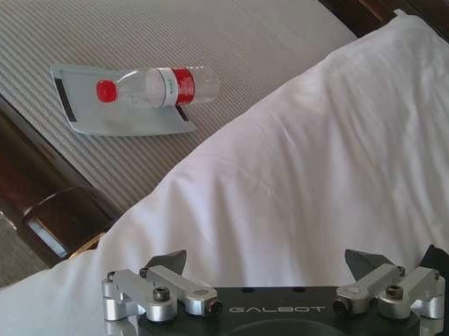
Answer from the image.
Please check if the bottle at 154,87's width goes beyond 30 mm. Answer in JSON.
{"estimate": true}
